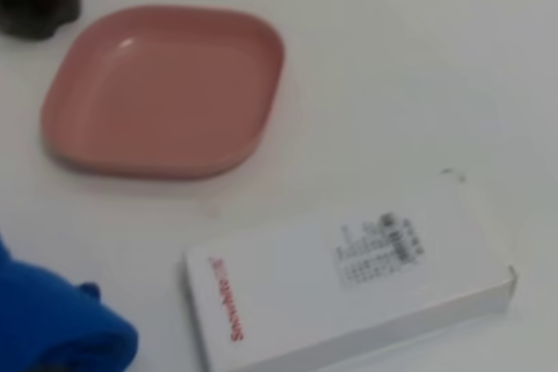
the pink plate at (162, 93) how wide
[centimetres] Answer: The pink plate at (162, 93): about 12.7 centimetres.
